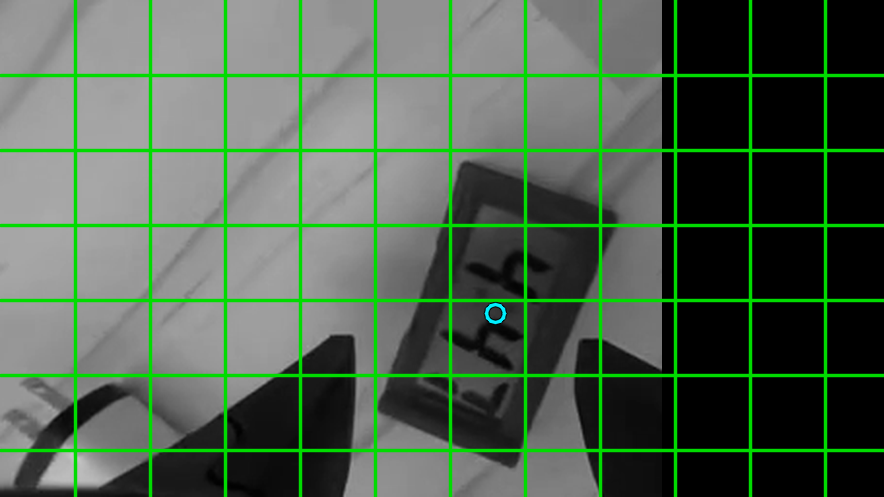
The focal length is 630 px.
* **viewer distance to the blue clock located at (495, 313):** 5 inches
